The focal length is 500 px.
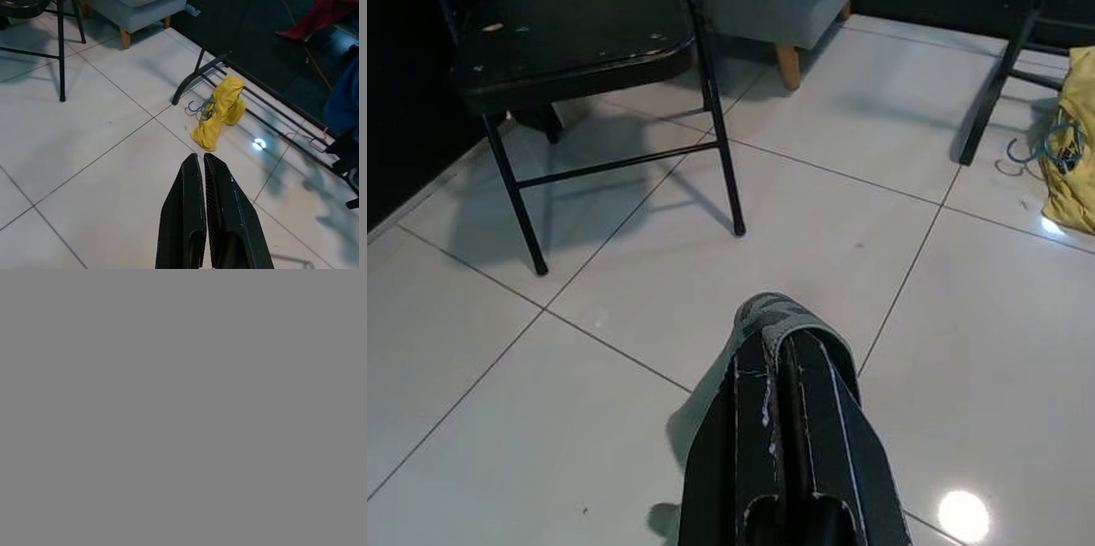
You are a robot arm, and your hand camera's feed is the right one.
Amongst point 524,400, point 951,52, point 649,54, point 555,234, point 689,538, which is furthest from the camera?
point 951,52

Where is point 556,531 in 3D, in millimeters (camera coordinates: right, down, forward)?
(-238, 353, 690)

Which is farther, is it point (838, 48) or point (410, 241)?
point (838, 48)

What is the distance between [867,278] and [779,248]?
16.6cm

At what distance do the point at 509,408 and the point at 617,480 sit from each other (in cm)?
22.0

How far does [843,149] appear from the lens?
41.09 inches

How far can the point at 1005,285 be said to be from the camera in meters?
0.833

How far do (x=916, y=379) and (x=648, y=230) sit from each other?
1.778ft

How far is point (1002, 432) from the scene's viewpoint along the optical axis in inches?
27.85

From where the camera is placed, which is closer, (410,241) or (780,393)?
(780,393)

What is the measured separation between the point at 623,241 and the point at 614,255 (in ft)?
0.122

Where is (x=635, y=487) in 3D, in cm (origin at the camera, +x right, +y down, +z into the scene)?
(-13.5, 30.3, 71.3)

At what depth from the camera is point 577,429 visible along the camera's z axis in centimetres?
77.1

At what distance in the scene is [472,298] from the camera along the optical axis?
0.920 m

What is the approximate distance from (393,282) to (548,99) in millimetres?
540

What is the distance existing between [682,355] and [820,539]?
30.11 inches

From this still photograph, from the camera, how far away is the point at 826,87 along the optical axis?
1172 millimetres

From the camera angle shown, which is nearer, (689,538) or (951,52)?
(689,538)

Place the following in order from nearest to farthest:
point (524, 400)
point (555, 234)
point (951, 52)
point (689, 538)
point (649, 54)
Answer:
1. point (689, 538)
2. point (649, 54)
3. point (524, 400)
4. point (555, 234)
5. point (951, 52)

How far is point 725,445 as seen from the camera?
0.073m

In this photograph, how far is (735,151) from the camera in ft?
3.527

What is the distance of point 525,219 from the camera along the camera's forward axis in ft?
2.905

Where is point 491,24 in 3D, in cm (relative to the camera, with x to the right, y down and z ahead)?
(-37.7, -39.3, 78.8)
